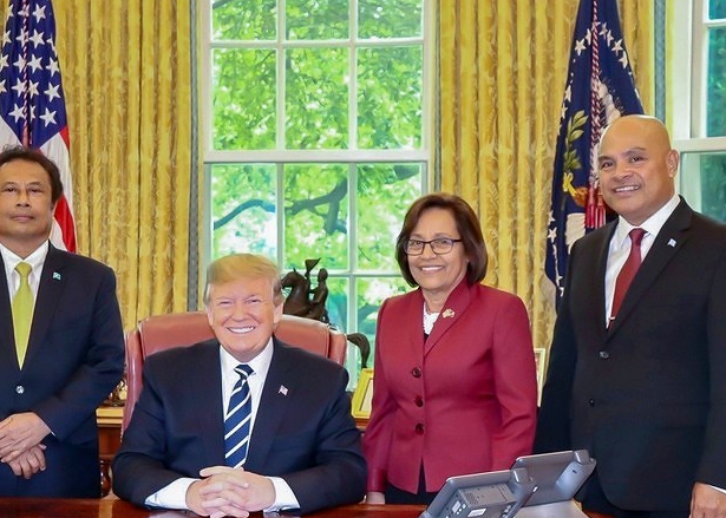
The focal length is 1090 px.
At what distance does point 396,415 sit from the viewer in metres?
3.00

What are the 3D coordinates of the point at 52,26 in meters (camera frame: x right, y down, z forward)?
(-1.37, -1.03, 4.83)

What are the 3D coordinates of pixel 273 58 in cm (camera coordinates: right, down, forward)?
(-43, -96, 525)

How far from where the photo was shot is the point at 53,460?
308 cm

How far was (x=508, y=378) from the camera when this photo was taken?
2.85 meters

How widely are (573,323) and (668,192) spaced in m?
0.43

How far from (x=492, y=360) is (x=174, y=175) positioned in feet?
8.29

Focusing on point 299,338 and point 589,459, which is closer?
point 589,459

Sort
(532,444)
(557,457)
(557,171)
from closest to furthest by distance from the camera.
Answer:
(557,457) < (532,444) < (557,171)

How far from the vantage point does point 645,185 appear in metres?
2.83

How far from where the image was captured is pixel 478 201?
4817mm

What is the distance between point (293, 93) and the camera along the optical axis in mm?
5238

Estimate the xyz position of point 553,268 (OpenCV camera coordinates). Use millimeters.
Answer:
(789, 39, 4551)

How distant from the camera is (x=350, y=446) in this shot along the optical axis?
268 cm

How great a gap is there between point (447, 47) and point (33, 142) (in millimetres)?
1864

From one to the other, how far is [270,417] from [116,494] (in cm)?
42

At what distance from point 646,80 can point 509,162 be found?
26.1 inches

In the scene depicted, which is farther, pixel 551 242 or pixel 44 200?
pixel 551 242

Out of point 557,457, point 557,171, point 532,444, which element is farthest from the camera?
point 557,171

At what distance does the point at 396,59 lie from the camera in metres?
5.16

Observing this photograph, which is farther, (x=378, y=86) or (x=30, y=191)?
(x=378, y=86)

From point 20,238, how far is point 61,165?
1.66 metres

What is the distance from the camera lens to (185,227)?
499cm
